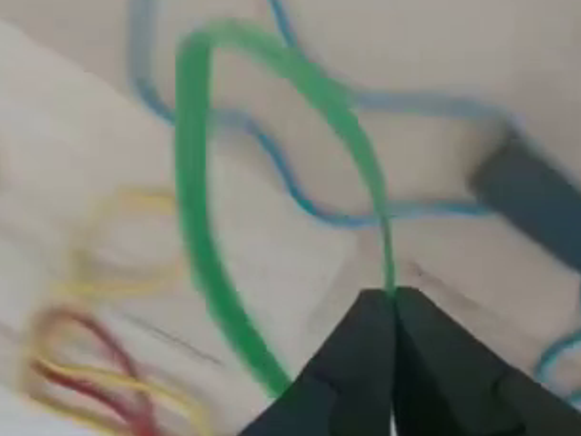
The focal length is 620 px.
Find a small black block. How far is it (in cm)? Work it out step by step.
Pixel: (547, 208)
Opposite edges: (525, 233), (571, 179)
Apparent size = sqrt((571 - 525)^2 + (233 - 179)^2) = 71 px
Real size ≈ 2.4 cm
Distance from the camera = focal length * real size / apparent size = 620 * 2.4 / 71 = 21.0 cm
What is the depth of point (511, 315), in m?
0.224
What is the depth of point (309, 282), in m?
0.217
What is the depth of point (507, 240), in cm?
21.5
